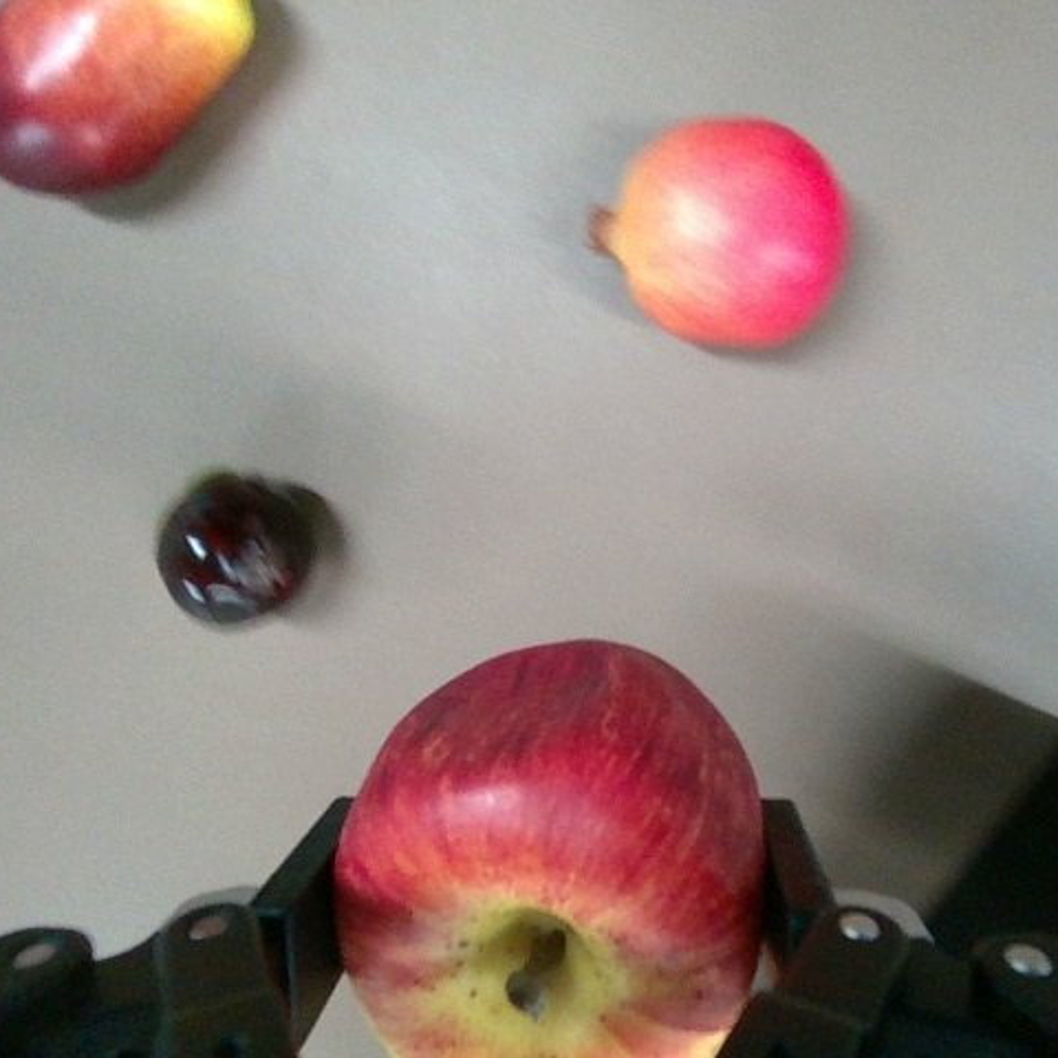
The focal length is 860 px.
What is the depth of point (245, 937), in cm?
10.8
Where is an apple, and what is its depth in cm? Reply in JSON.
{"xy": [552, 854], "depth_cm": 11.8}
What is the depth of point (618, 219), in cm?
28.5
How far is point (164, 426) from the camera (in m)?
0.375
